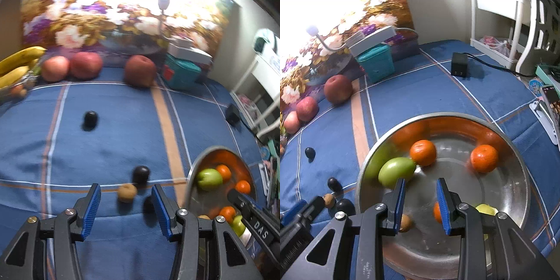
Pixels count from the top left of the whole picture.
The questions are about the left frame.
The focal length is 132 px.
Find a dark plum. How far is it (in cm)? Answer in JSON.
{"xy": [141, 174], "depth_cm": 17.4}
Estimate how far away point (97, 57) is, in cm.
24.3
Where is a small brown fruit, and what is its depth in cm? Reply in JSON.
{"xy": [127, 193], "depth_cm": 16.1}
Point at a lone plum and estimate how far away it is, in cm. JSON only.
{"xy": [90, 119], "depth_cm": 20.5}
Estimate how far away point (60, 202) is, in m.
0.157
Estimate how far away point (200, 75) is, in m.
0.336
